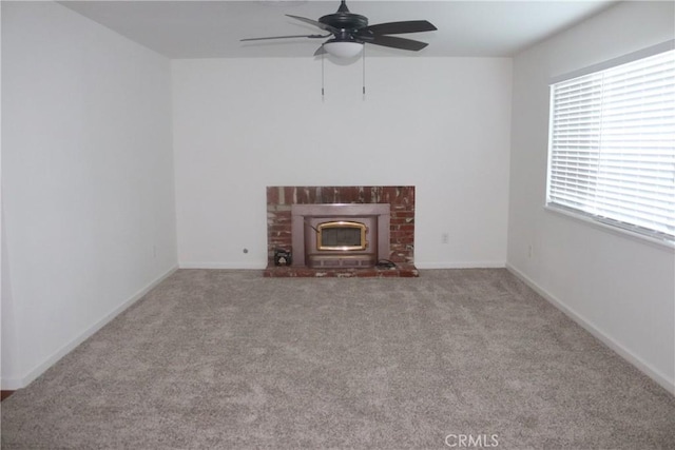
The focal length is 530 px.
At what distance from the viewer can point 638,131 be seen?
3230 mm

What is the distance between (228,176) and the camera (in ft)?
18.9

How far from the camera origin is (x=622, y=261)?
340 cm

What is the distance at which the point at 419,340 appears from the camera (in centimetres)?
368

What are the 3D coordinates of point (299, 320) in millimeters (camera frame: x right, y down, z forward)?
(-298, 742, 4125)

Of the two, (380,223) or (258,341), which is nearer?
(258,341)

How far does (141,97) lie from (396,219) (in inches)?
110

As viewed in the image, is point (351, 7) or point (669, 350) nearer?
point (669, 350)

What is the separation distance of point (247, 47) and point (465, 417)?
12.5 feet

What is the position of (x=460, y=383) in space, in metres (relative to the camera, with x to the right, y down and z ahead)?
(0.70, 0.90, 3.04)

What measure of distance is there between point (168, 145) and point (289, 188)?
4.36 ft

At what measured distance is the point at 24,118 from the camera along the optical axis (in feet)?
9.94

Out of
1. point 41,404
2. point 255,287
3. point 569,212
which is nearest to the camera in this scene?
point 41,404

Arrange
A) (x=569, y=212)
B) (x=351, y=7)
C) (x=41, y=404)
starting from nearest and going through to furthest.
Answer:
(x=41, y=404) → (x=351, y=7) → (x=569, y=212)

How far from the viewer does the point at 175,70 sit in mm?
5613

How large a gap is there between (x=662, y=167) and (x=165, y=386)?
307cm

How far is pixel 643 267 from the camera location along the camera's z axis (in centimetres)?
317

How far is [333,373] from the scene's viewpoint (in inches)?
125

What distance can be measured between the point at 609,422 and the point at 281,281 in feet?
10.9

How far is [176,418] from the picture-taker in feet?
8.75

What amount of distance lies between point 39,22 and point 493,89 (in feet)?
13.8

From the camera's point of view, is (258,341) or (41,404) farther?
(258,341)

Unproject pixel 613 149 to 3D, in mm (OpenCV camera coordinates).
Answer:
(1829, -504, 3537)
